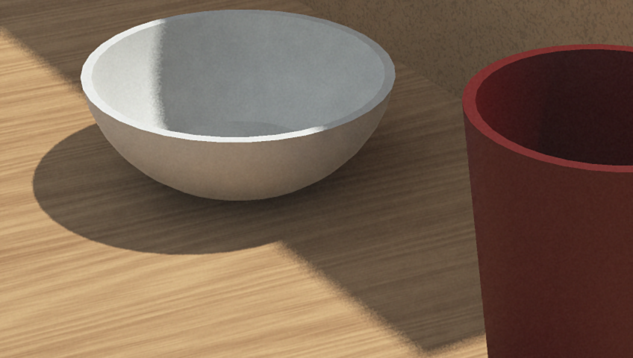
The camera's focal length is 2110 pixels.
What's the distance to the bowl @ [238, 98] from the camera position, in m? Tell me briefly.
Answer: Measured from the camera, the bowl @ [238, 98] is 0.64 m away.
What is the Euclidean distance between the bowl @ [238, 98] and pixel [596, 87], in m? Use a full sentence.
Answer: Taking depth into account, the bowl @ [238, 98] and pixel [596, 87] are 0.16 m apart.
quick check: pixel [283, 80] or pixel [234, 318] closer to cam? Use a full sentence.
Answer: Between pixel [283, 80] and pixel [234, 318], the one that comes first in depth is pixel [234, 318].
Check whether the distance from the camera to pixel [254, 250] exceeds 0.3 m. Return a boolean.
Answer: true
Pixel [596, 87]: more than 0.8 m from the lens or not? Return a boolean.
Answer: false
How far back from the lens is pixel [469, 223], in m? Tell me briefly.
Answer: The camera depth at pixel [469, 223] is 0.59 m.
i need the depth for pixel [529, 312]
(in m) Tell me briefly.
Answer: Pixel [529, 312] sits 0.48 m from the camera.
